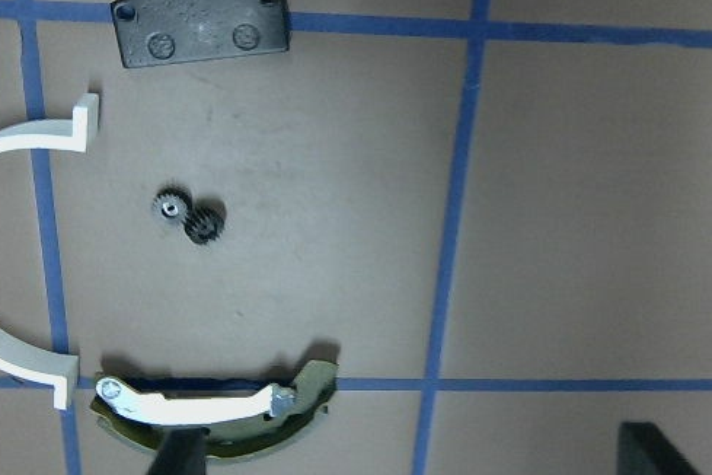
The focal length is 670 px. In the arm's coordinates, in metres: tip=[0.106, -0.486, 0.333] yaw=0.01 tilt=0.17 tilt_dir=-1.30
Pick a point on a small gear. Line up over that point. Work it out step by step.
Small gear: at (171, 206)
Going straight down, the gripper lands at: (356, 181)
Gap right in the picture ≈ -0.109 m
Gap up in the picture ≈ -0.012 m
Picture right, in the arm's axes = (cos(yaw), sin(yaw)) = (cos(0.01), sin(0.01)) = (1.000, 0.010)
Picture up, in the arm's axes = (-sin(yaw), cos(yaw)) = (-0.010, 1.000)
Move = gap right × picture right + gap up × picture up = -0.109 × (1.000, 0.010) + (-0.012) × (-0.010, 1.000) = (-0.109, -0.013) m
Target = tip + move = (0.106, -0.486) + (-0.109, -0.013) = (-0.003, -0.499) m
Distance to move = √((-0.109)² + (-0.013)²) = 0.110 m
Lined up already (within 0.02 m)? 0.110 ≥ 0.02, so no
